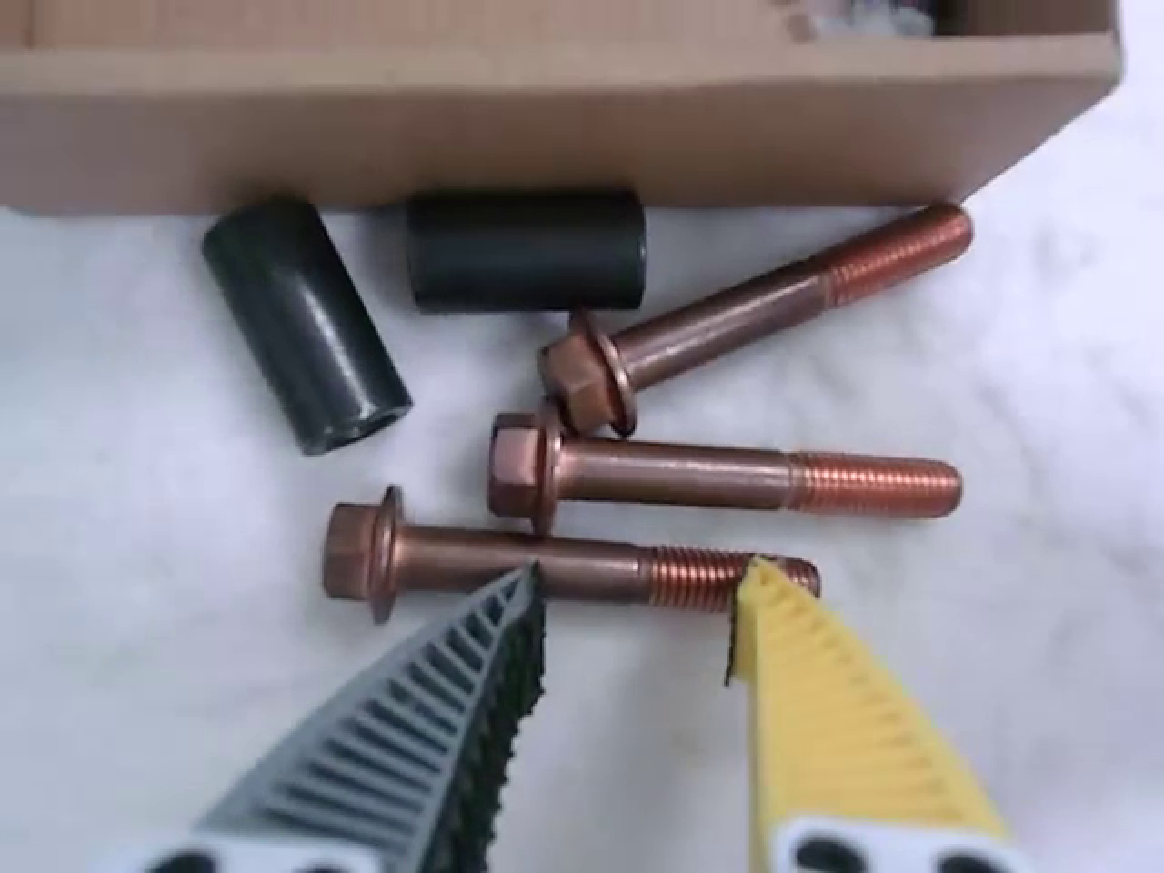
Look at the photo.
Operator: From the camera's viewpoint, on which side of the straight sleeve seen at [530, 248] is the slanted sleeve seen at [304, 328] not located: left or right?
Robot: right
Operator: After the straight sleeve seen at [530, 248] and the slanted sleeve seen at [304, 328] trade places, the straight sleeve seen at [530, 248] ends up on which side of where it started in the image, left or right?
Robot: left
